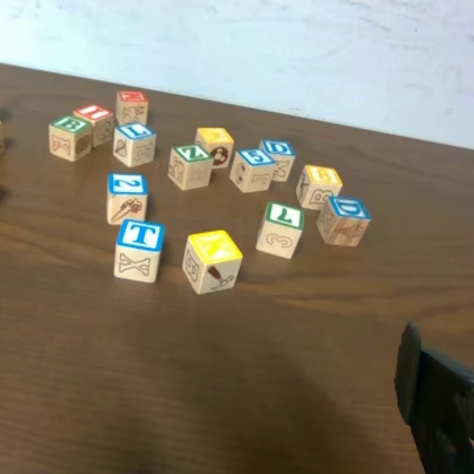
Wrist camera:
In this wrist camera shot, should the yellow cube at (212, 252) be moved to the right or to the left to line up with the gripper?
left

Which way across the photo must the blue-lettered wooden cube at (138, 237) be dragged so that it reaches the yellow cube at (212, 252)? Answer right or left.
right

